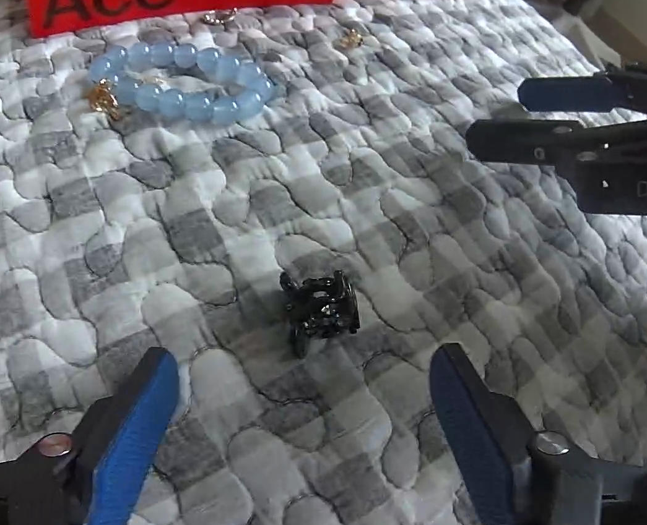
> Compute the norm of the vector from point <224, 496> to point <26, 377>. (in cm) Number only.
6.4
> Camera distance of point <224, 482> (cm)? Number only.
10.9
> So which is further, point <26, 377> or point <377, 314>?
point <377, 314>
